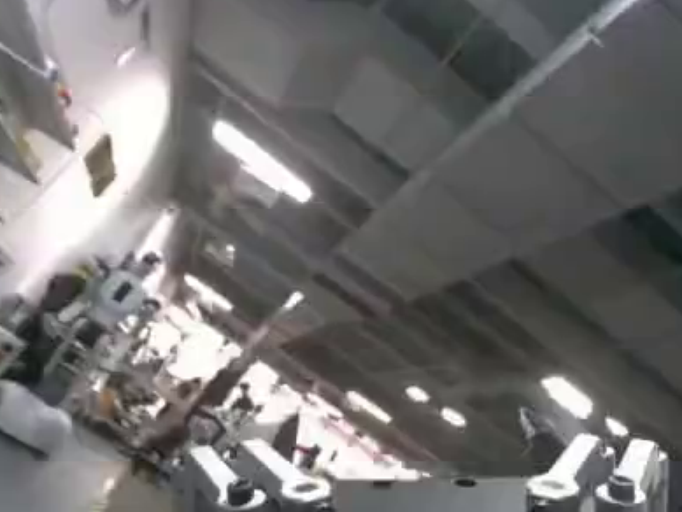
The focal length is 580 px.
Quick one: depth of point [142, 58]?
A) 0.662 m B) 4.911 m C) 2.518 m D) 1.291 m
B
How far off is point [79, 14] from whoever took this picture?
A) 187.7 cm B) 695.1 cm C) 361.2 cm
C
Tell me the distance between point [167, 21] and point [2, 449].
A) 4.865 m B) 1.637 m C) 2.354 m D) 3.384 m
D
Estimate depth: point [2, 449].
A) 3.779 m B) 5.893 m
A
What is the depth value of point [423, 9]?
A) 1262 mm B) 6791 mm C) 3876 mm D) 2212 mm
C
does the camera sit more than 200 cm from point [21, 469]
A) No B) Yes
B
